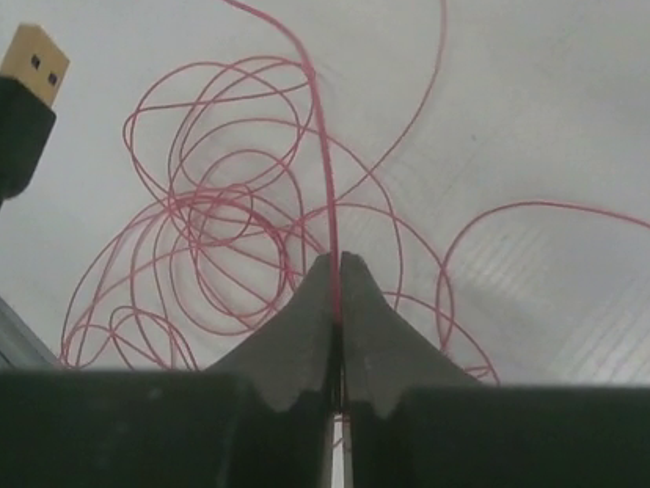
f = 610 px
Input: Now find how far the spot at <264, 306> is from the spot at <605, 193>. (in cm)
Output: About 16.7 centimeters apart.
Input: camera to the spot at <120, 91> distance pls
(in cm)
Output: Roughly 35.5 centimeters.
Input: I'm trying to tell which is farther from the camera, the spot at <605, 193> or the spot at <264, 306>.
Output: Farther: the spot at <264, 306>
Input: So which is further, the spot at <463, 236> or the spot at <153, 247>?
Output: The spot at <153, 247>, it's more distant.
